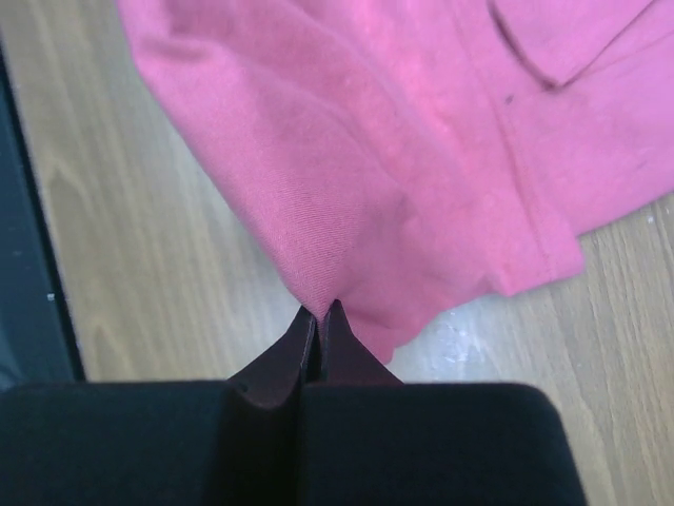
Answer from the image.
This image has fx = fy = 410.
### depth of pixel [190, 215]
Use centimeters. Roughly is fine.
27 cm.

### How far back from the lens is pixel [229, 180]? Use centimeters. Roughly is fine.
14 cm.

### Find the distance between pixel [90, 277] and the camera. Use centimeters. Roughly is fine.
28 cm.

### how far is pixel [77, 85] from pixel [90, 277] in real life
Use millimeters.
127 mm.

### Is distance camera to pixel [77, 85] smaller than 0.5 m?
Yes.

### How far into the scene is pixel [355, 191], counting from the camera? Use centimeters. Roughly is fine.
15 cm.

